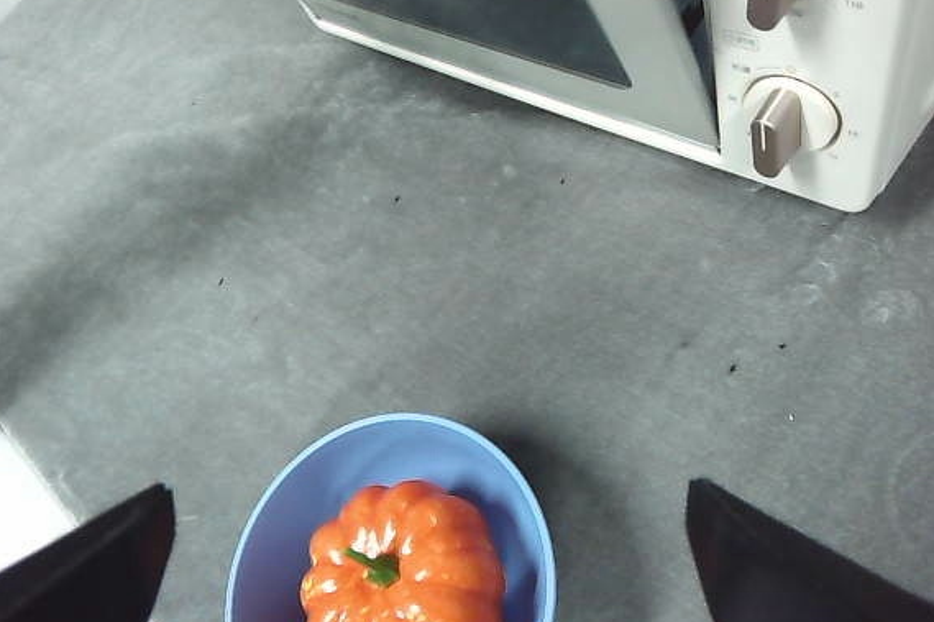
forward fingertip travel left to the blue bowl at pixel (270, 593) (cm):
14.6
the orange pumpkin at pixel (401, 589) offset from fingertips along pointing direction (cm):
11.5
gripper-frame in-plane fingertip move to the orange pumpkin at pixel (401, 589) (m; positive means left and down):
[0.011, 0.116]
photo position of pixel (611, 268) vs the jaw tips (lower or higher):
higher
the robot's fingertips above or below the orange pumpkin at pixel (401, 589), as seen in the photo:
above
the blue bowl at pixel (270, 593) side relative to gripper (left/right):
left
